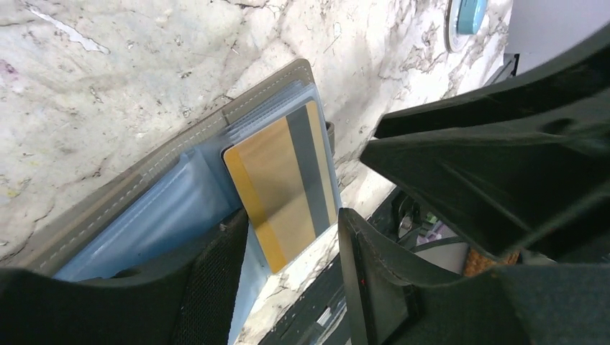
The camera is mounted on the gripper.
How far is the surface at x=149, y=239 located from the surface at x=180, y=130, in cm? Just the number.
4.5
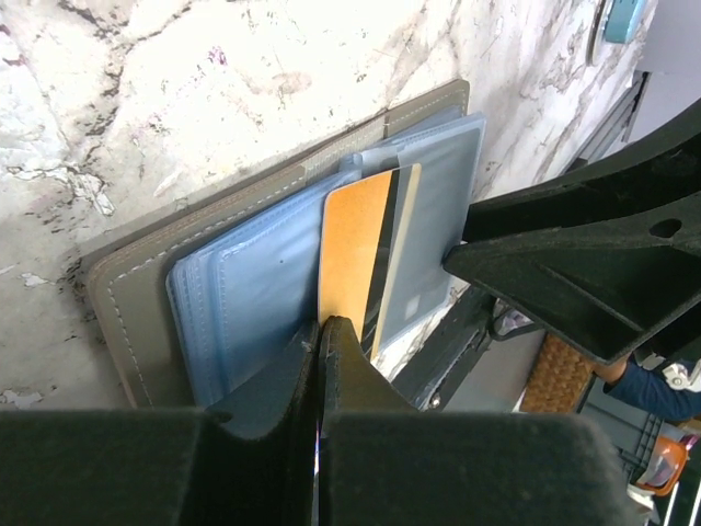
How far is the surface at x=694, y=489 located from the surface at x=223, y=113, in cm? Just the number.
304.8
